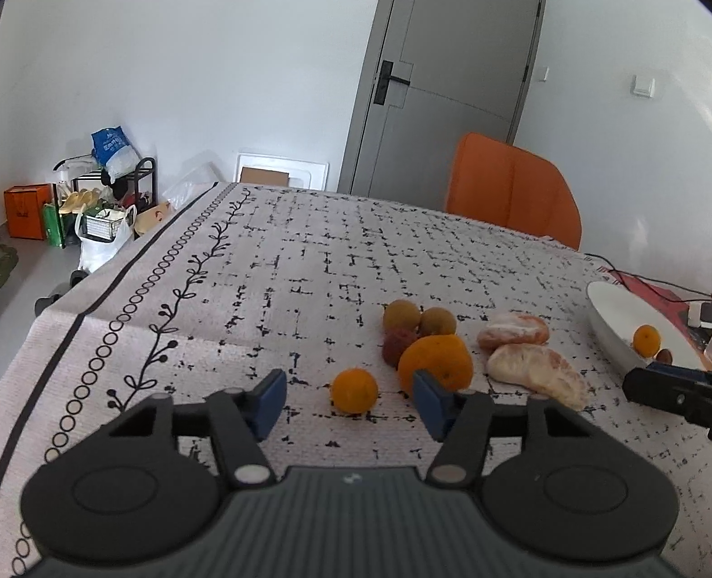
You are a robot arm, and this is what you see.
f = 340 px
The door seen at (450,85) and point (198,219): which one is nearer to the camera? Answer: Point (198,219).
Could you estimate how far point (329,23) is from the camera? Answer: 1.23 metres.
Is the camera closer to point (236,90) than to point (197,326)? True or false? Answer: False.
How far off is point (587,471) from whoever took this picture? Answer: 0.05 metres.
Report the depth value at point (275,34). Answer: 1.24 metres.
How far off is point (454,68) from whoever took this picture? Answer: 1.39 metres.
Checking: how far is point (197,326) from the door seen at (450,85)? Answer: 1.73 metres.
